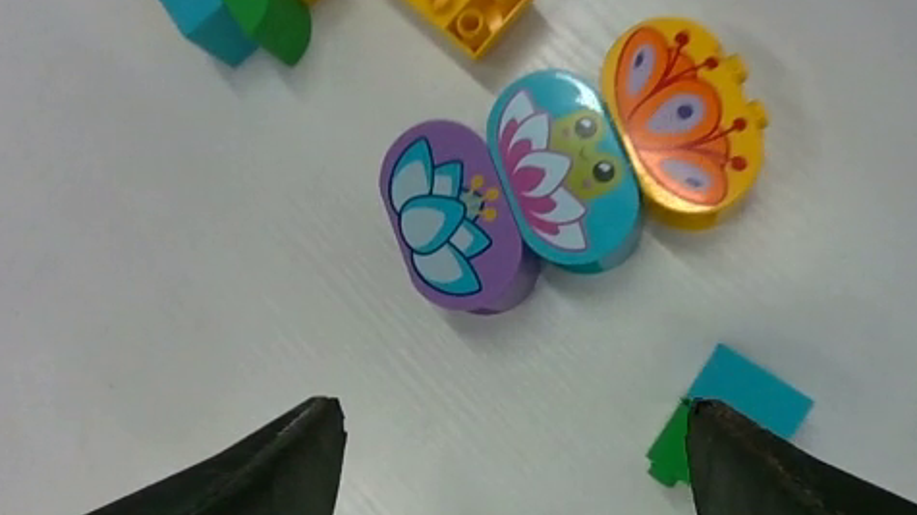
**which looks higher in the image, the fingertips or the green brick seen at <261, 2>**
the green brick seen at <261, 2>

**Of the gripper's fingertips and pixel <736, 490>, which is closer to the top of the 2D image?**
the gripper's fingertips

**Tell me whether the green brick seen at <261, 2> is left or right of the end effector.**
left

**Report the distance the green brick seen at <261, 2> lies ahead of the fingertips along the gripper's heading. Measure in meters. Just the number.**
0.166

